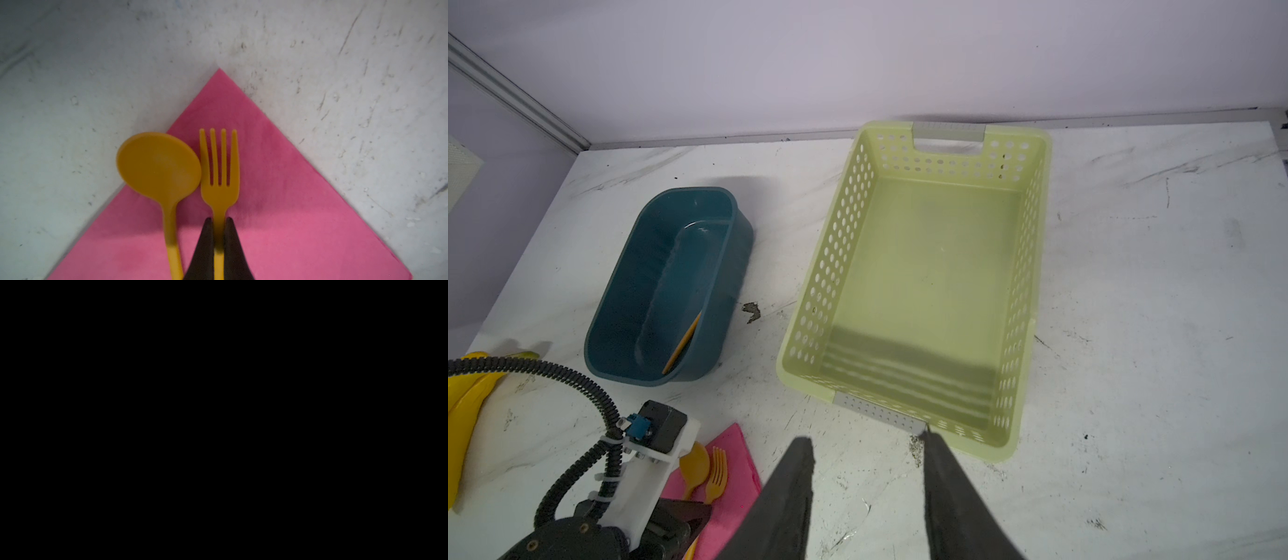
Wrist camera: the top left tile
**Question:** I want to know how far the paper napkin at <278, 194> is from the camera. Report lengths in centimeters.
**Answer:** 9.7 cm.

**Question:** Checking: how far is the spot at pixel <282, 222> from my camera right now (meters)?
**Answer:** 0.102 m.

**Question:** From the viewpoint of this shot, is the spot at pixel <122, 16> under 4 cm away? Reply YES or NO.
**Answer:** NO.

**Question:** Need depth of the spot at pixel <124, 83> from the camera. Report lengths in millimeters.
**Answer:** 81 mm.

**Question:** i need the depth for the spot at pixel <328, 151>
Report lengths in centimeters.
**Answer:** 9.4 cm.

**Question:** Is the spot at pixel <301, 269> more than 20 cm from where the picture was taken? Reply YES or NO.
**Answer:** NO.

